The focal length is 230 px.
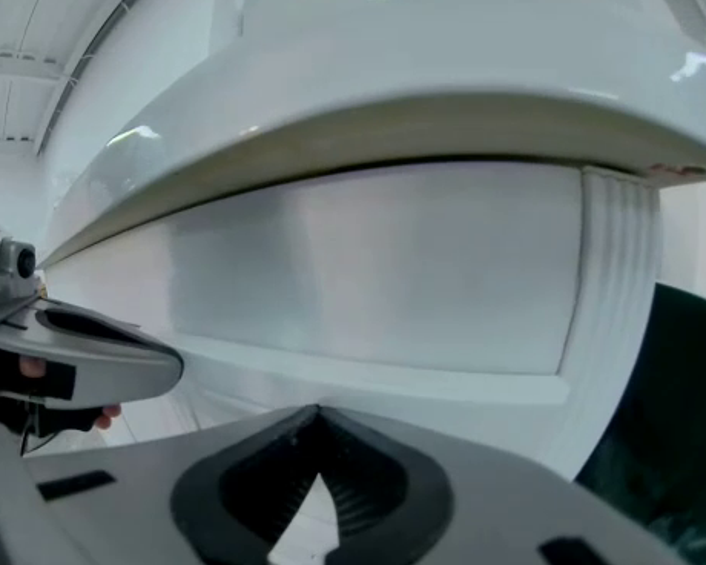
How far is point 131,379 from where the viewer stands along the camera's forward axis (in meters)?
0.079

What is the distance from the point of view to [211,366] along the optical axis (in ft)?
0.384

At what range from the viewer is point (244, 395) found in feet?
0.375

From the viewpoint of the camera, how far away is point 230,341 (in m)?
0.119

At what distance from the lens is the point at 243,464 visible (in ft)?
0.185

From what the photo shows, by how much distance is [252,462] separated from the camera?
0.060 meters
